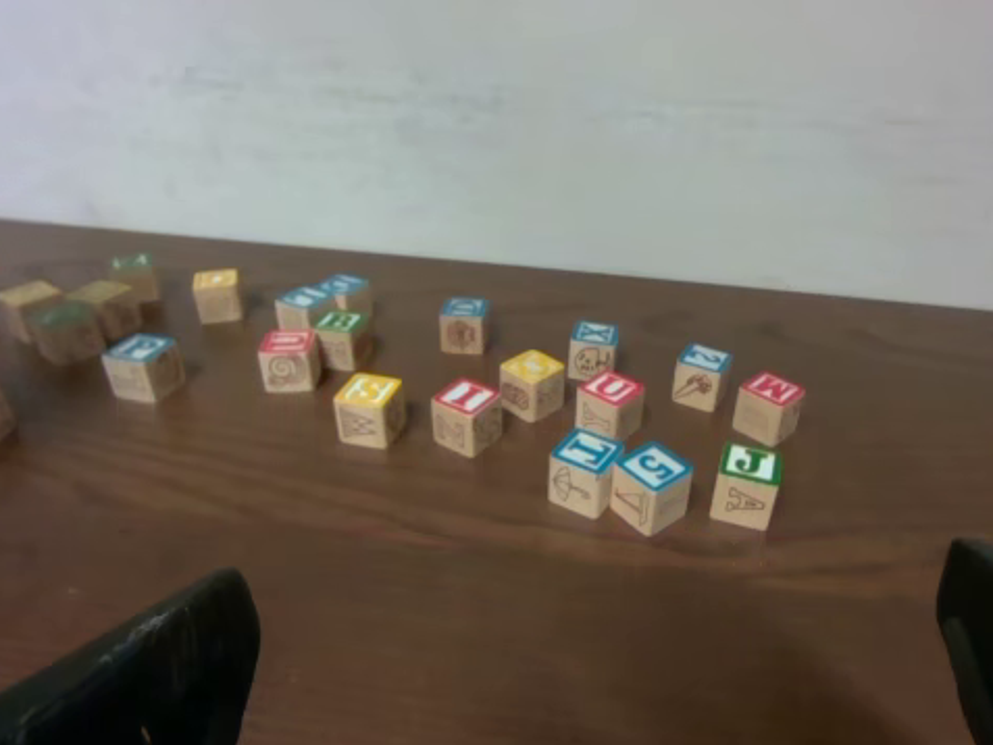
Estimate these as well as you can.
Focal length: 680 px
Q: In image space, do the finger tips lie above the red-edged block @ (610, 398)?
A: No
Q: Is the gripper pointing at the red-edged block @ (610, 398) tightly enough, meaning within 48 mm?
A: No
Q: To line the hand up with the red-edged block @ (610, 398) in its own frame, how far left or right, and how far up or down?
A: Right by 17 mm, down by 105 mm
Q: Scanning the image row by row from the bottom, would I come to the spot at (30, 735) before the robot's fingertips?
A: Yes
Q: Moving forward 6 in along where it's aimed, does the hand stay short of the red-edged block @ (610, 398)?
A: Yes
